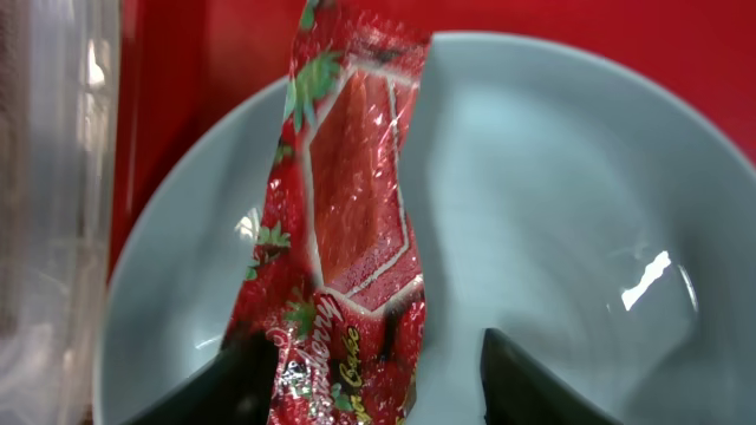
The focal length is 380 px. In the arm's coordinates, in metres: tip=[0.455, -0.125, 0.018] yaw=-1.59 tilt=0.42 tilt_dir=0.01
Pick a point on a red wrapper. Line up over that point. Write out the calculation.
Red wrapper: pixel (332, 295)
Spot straight below the gripper: (375, 349)
Offset right in the picture ≈ -0.010 m
Offset up in the picture ≈ 0.014 m
Picture right, in the arm's axes = (cos(yaw), sin(yaw)) = (cos(-1.59), sin(-1.59)) = (-0.019, -1.000)
Picture up, in the arm's axes = (-sin(yaw), cos(yaw)) = (1.000, -0.019)
Move = offset right × picture right + offset up × picture up = -0.010 × (-0.019, -1.000) + 0.014 × (1.000, -0.019) = (0.014, 0.010) m
Target = tip + move = (0.455, -0.125) + (0.014, 0.010) = (0.469, -0.115) m
Distance to move = √(0.014² + 0.010²) = 0.017 m
Lined up before moving (within 0.02 m)? 0.017 < 0.02, so yes
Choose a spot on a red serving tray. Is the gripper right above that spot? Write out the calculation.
Red serving tray: pixel (206, 46)
Spot straight below the gripper: (375, 349)
Offset right in the picture ≈ -0.053 m
Offset up in the picture ≈ 0.083 m
Picture right, in the arm's axes = (cos(yaw), sin(yaw)) = (cos(-1.59), sin(-1.59)) = (-0.019, -1.000)
Picture up, in the arm's axes = (-sin(yaw), cos(yaw)) = (1.000, -0.019)
Move = offset right × picture right + offset up × picture up = -0.053 × (-0.019, -1.000) + 0.083 × (1.000, -0.019) = (0.084, 0.051) m
Target = tip + move = (0.455, -0.125) + (0.084, 0.051) = (0.539, -0.074) m
Distance to move = √(0.084² + 0.051²) = 0.098 m
Lined up (within 0.02 m)? 0.098 ≥ 0.02, so no
